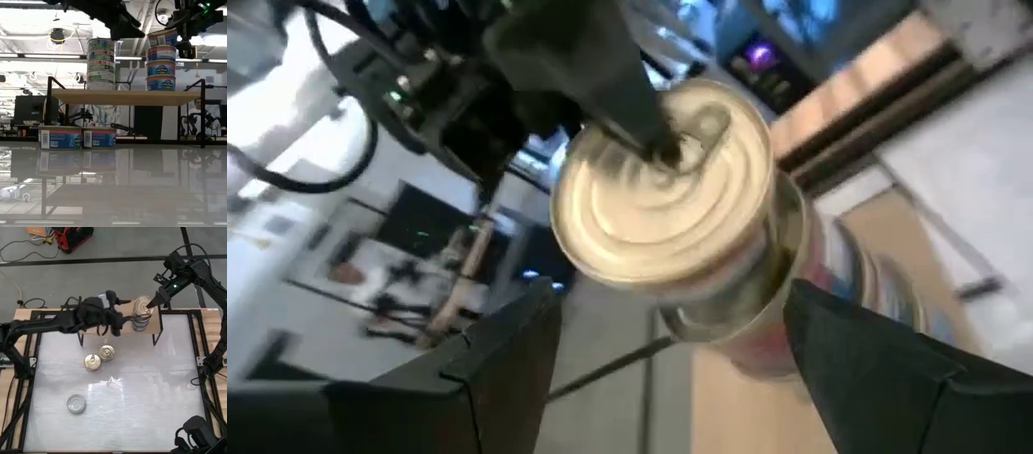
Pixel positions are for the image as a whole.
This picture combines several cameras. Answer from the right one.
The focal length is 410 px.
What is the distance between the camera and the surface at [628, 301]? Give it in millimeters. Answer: ~2453 millimeters.
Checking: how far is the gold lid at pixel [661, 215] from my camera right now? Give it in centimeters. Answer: ~14.5 centimeters.
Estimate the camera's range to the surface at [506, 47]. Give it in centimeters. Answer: ~15.9 centimeters.
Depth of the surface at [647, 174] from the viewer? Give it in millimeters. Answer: ~155 millimeters.
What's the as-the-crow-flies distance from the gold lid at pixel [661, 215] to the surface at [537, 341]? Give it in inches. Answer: ~2.9 inches.
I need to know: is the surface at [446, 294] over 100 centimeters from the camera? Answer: Yes.
